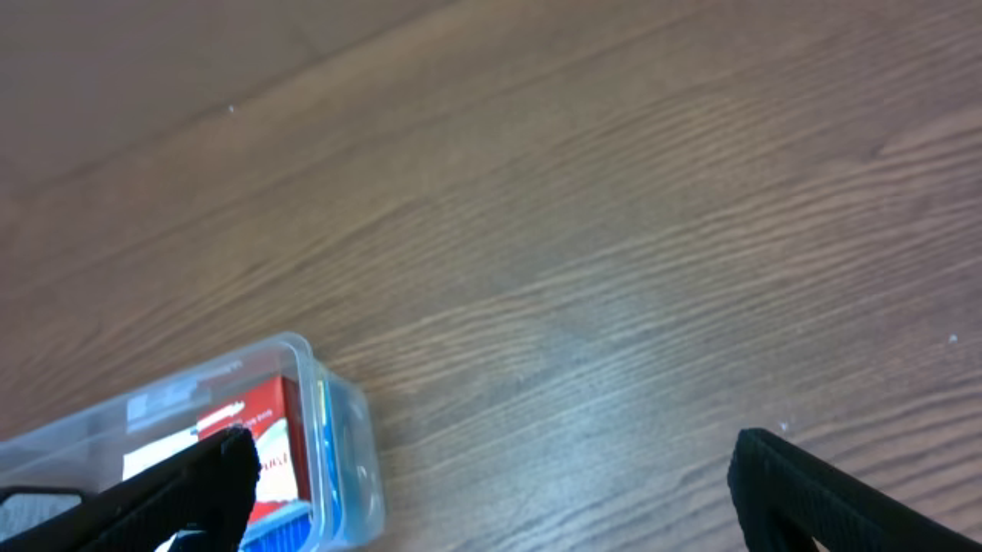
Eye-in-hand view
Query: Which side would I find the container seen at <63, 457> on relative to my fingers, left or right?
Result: Hmm, left.
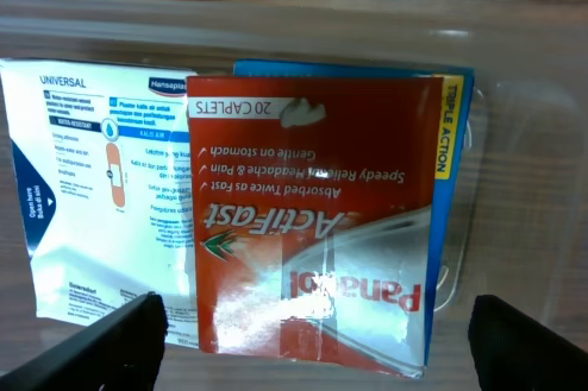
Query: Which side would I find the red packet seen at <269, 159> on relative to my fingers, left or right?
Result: Hmm, left.
